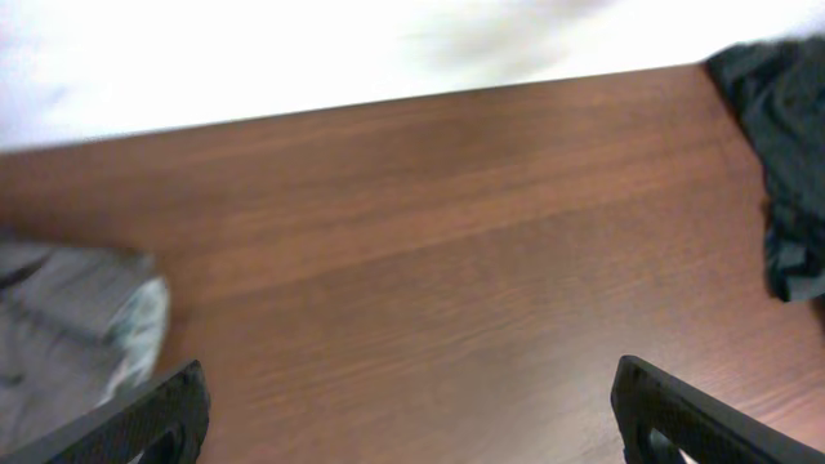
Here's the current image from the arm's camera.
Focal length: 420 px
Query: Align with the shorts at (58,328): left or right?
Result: left
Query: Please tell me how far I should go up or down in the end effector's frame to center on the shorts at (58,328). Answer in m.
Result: 0.081 m down
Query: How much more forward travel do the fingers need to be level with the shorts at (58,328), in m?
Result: 0.117 m
